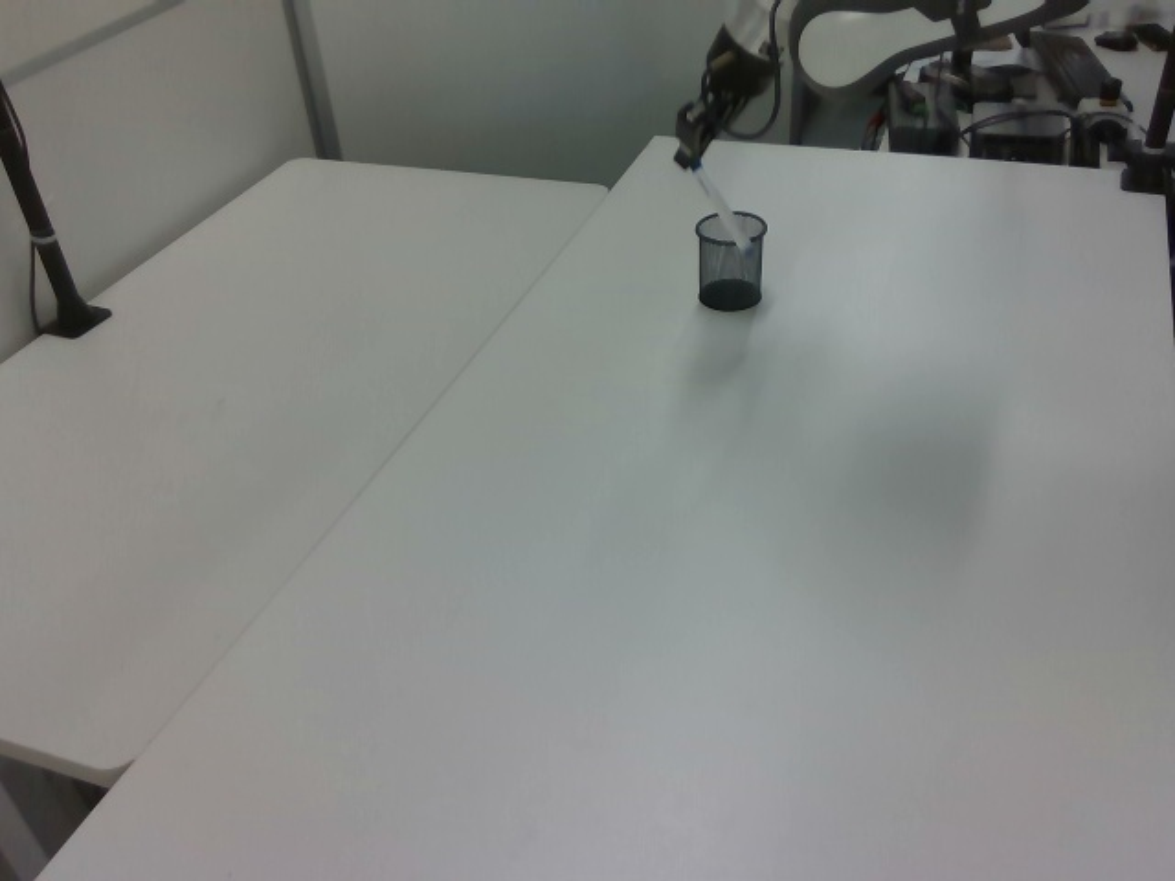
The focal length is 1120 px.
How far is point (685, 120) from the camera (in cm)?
118.7
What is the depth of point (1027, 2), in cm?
90.2
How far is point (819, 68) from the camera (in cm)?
99.5
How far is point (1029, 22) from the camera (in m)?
0.913
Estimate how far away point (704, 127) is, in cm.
122.9
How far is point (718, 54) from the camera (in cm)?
115.3
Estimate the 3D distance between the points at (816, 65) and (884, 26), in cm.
6.7
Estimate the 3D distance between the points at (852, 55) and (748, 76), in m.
0.190
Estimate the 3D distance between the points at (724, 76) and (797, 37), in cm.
16.7
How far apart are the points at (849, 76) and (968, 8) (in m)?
0.112
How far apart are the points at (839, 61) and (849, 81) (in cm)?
2.1
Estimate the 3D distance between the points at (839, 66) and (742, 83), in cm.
18.7
